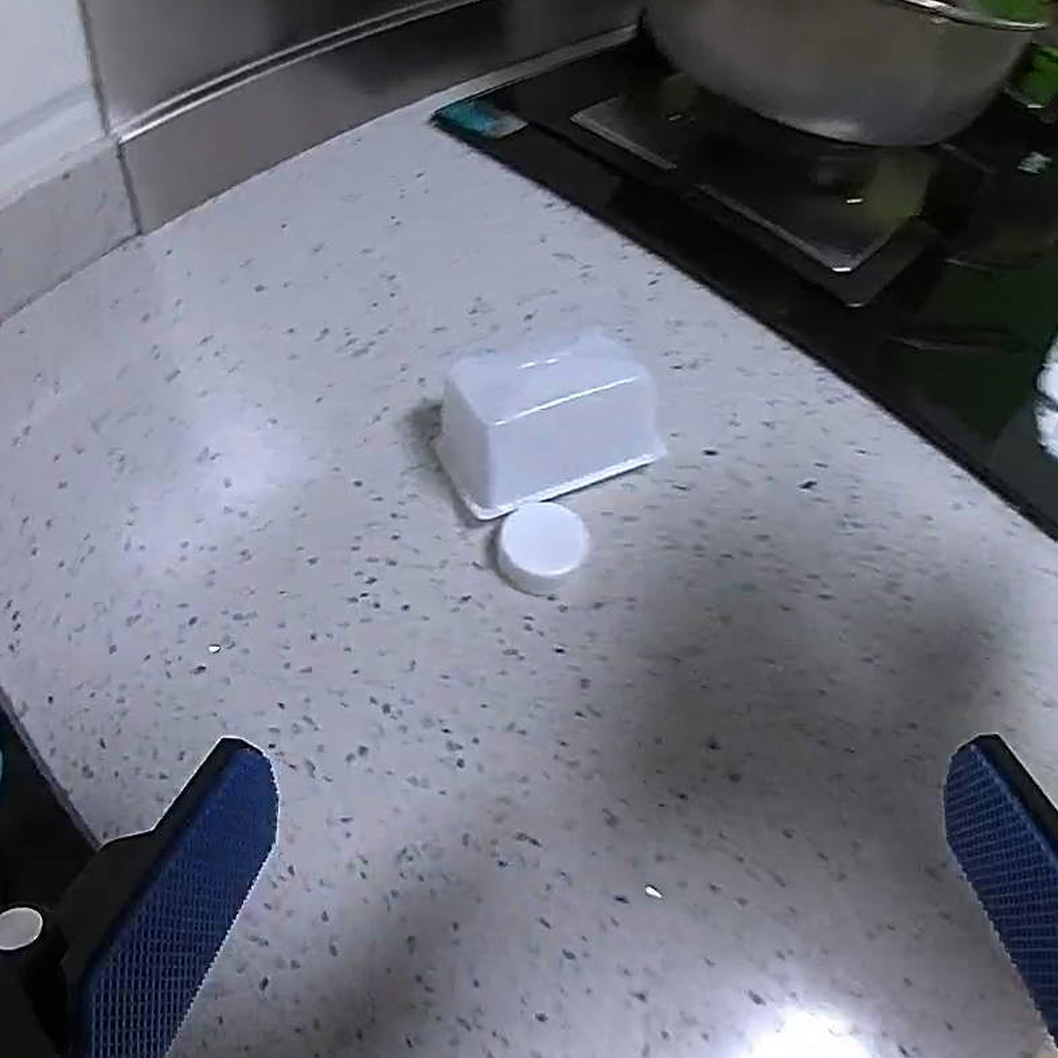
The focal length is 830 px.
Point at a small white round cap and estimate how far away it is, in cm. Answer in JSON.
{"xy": [546, 538], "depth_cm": 29.1}
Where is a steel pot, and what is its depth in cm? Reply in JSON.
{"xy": [905, 65], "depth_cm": 31.8}
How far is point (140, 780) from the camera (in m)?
0.23
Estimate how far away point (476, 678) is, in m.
0.27
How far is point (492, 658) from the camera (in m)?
0.28
